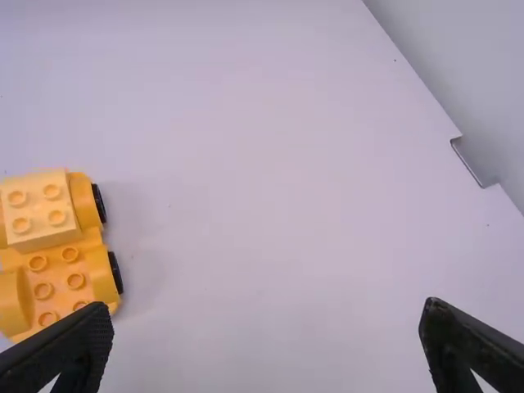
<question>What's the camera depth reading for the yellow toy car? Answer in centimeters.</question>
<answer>The depth is 18.0 cm.</answer>
